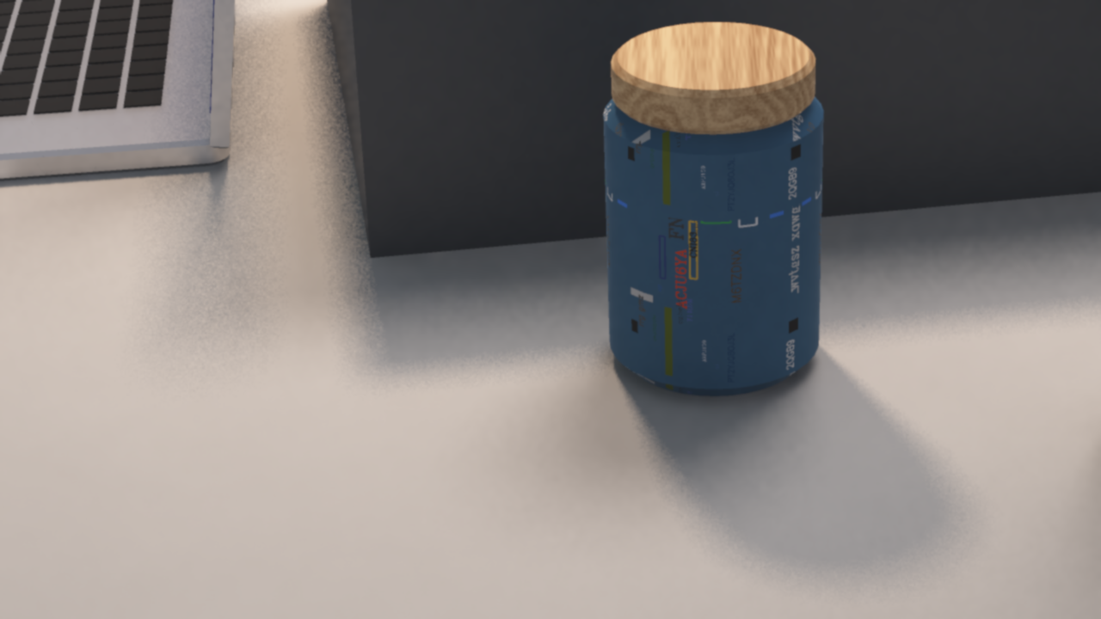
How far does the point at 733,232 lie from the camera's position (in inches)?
29.49

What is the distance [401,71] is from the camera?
2.812ft

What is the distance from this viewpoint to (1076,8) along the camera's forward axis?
88.4 centimetres

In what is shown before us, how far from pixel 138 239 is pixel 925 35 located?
0.31 m

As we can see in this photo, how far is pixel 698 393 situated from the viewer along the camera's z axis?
0.78 m

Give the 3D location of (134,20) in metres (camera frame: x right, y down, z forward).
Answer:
(-0.196, -0.136, 1.104)

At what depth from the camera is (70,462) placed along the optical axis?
758mm

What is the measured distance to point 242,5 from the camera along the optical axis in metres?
1.15

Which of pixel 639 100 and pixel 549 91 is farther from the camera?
pixel 549 91

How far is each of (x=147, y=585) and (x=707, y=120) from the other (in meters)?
0.22

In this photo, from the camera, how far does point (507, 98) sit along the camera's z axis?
0.87 m

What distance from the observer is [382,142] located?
0.87m

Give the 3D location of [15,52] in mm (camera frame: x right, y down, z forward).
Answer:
(-243, -117, 1067)

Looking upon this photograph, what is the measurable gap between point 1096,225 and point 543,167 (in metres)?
0.21

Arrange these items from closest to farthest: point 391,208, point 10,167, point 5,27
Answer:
1. point 391,208
2. point 10,167
3. point 5,27

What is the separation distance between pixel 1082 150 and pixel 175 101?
1.252 ft

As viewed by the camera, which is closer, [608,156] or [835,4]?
[608,156]
